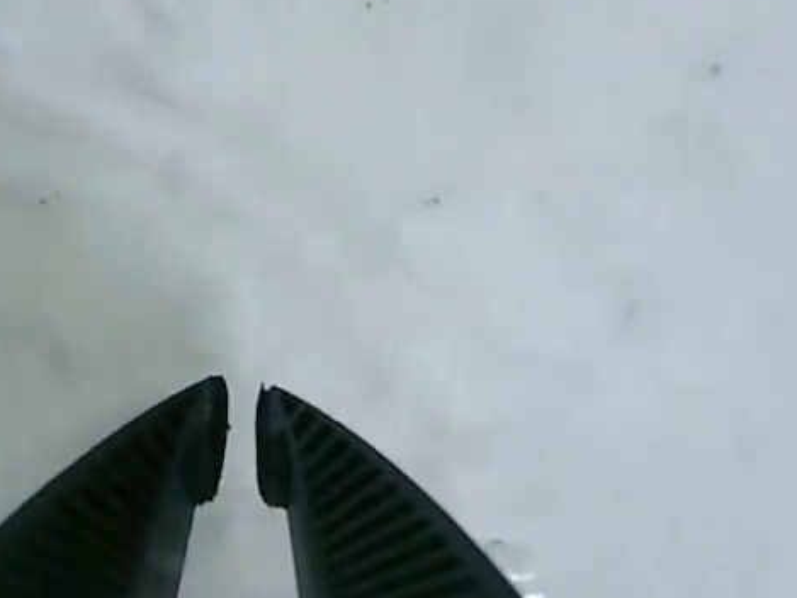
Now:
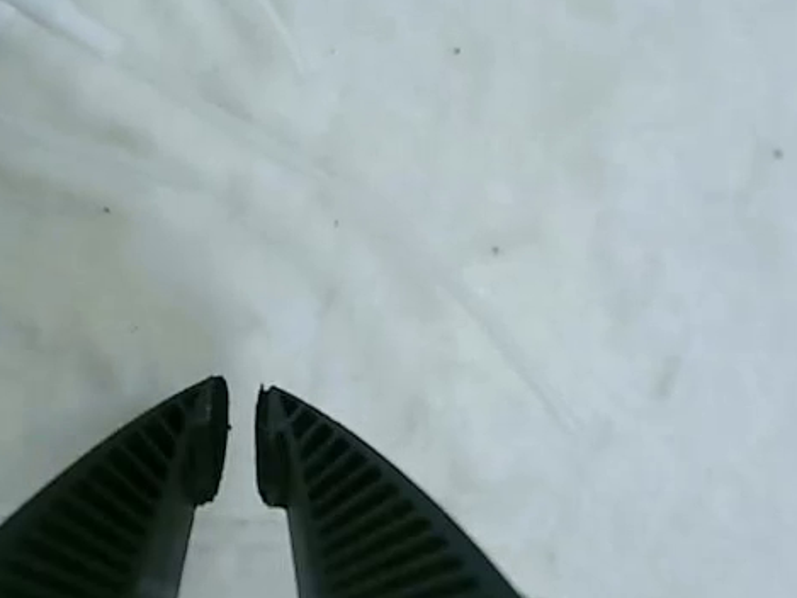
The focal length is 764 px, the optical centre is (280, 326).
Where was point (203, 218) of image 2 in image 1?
[145, 202]
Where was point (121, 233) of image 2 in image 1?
[67, 225]
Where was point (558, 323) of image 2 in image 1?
[516, 268]
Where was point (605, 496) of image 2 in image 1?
[584, 436]
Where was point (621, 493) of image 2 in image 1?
[599, 431]
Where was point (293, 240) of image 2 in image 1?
[237, 214]
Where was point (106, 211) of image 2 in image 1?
[49, 205]
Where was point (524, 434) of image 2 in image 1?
[493, 381]
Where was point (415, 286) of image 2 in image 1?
[366, 246]
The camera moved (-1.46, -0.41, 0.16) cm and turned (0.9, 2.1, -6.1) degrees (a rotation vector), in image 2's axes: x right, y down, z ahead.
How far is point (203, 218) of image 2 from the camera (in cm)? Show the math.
Match in image 1: (145, 202)
Lens distortion: small
Corrected for the turn = (145, 202) rotated by (-0.9, -2.1, 6.1) degrees = (130, 198)
Disparity in x = 130 - 203 = -73 px
Pixels from centre = 130 - 280 = -150 px
Depth = (focal length * move right - pixels from centre * move ahead) / disparity = (764 * (-1.46) - (-150) * 0.16) / (-73) = (-1115.44 - (-24)) / (-73) = -1091.44 / (-73) = 15.0 cm
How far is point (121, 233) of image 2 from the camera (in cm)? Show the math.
Match in image 1: (67, 225)
Lens distortion: small
Corrected for the turn = (67, 225) rotated by (-0.9, -2.1, 6.1) degrees = (49, 212)
Disparity in x = 49 - 121 = -72 px
Pixels from centre = 49 - 280 = -231 px
Depth = (focal length * move right - pixels from centre * move ahead) / disparity = (764 * (-1.46) - (-231) * 0.16) / (-72) = (-1115.44 - (-36.96)) / (-72) = -1078.48 / (-72) = 15.0 cm
